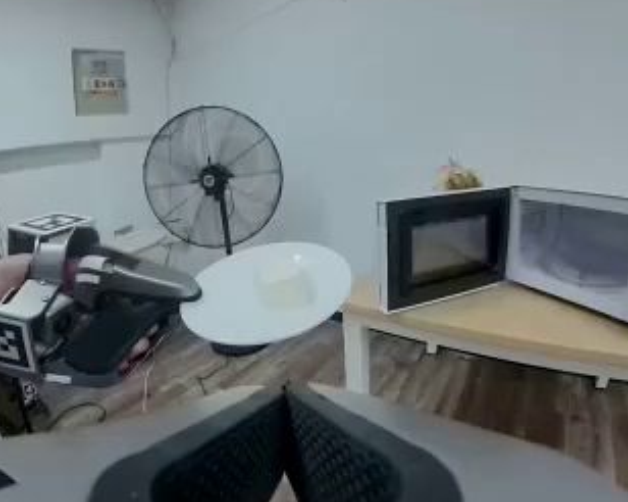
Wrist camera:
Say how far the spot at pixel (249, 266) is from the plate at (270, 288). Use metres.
Straight line: 0.05 metres.
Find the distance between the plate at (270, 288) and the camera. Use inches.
Roughly 10 inches from the viewpoint.
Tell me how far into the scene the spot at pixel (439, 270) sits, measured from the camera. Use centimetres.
I'd say 67 centimetres.
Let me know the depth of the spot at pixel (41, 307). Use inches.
Its depth is about 7 inches.
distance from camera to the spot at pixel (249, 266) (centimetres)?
Its depth is about 28 centimetres.
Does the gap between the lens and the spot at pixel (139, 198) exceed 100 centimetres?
Yes
